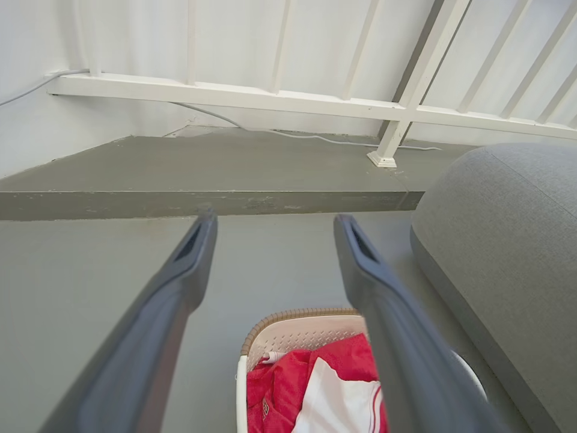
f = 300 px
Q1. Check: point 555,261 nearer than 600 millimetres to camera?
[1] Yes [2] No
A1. 1

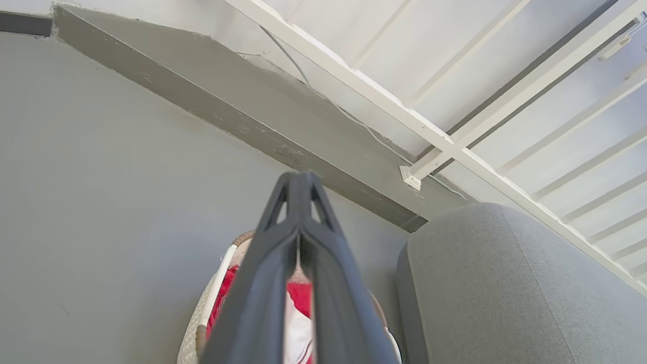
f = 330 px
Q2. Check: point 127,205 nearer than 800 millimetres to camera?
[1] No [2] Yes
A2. 2

